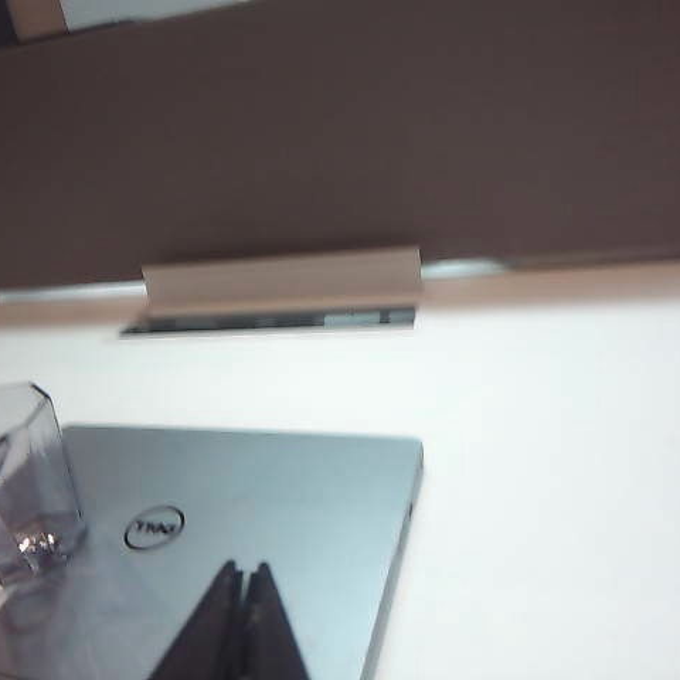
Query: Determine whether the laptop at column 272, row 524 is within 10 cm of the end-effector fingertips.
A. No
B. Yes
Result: A.
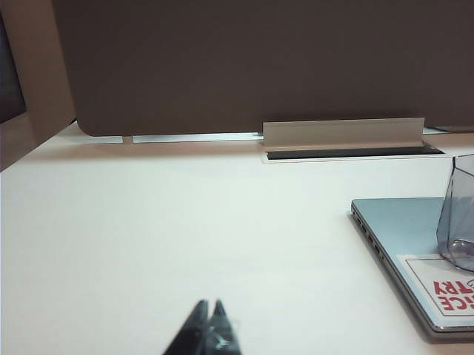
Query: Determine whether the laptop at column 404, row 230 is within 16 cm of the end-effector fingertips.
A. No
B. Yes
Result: A.
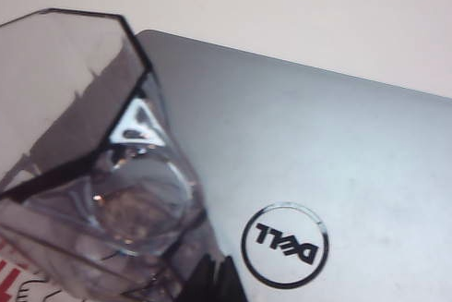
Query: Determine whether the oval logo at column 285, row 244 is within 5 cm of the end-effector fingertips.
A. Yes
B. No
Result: B.
